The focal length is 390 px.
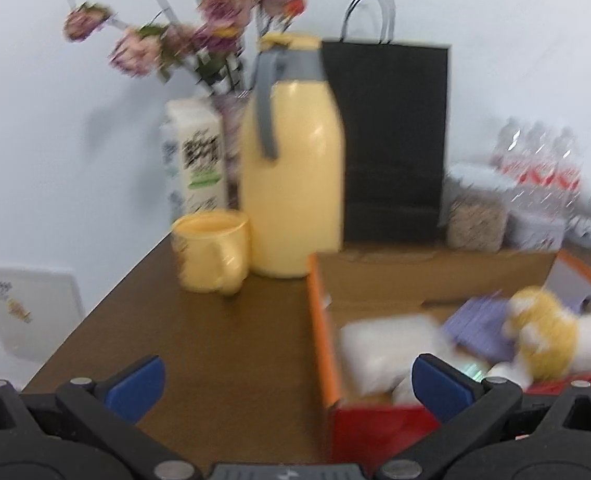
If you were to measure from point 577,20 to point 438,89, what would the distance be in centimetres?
41.8

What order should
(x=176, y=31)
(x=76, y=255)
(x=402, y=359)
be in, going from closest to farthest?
(x=402, y=359) → (x=176, y=31) → (x=76, y=255)

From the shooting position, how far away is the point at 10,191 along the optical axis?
0.802m

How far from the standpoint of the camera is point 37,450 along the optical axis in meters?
0.053

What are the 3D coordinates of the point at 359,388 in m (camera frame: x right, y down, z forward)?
(0.053, 0.121, 0.300)

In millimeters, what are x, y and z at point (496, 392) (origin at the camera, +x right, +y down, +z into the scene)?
(52, 38, 85)

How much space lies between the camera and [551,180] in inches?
24.18

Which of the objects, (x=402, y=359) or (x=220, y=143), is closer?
(x=402, y=359)

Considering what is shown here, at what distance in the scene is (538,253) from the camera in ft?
1.368

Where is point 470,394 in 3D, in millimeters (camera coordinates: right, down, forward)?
(49, 43, 95)

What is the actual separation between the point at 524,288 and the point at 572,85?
485 millimetres

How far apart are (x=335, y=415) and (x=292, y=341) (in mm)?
179

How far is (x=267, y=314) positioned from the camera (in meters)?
0.428

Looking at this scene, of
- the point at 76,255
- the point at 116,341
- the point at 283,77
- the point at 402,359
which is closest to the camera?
the point at 402,359

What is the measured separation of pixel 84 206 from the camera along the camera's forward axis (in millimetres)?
795

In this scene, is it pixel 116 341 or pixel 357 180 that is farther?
pixel 357 180

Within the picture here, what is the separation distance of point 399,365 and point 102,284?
80.0 centimetres

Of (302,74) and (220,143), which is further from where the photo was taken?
(220,143)

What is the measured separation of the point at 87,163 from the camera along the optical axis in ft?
2.489

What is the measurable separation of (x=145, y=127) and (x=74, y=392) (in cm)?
73.6

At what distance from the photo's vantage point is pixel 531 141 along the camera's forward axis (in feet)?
2.054

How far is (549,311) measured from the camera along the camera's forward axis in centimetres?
28.2

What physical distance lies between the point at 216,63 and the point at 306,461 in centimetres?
54.6
